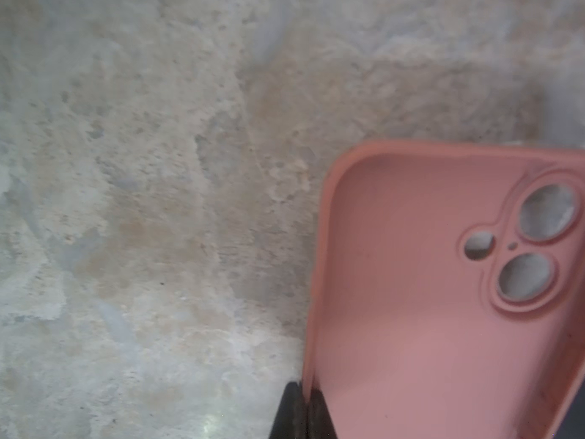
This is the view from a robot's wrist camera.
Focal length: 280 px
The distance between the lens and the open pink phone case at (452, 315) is 3.7 in.
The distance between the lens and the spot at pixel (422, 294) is 3.6 in.
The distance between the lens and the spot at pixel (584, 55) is 2.8 in.
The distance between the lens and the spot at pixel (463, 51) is 2.9 in.
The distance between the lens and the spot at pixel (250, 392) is 4.6 in.
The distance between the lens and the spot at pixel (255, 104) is 3.3 in.
